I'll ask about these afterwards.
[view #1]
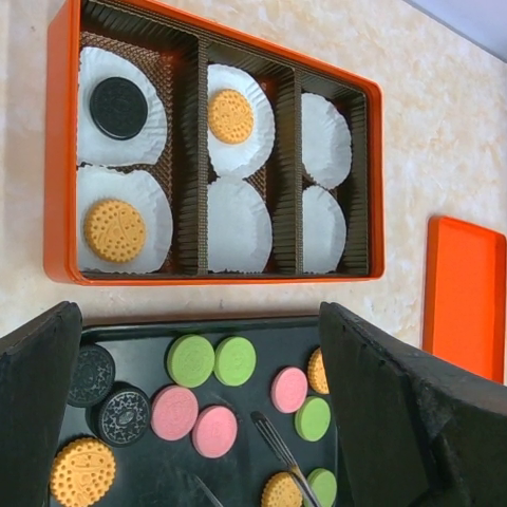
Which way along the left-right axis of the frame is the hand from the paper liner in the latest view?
right
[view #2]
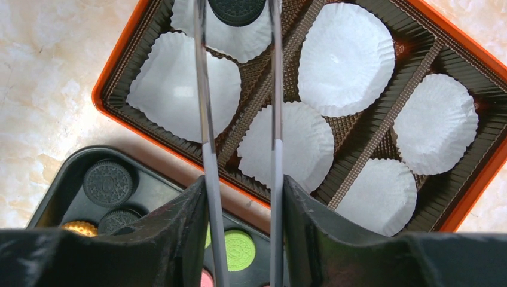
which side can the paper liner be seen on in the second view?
right
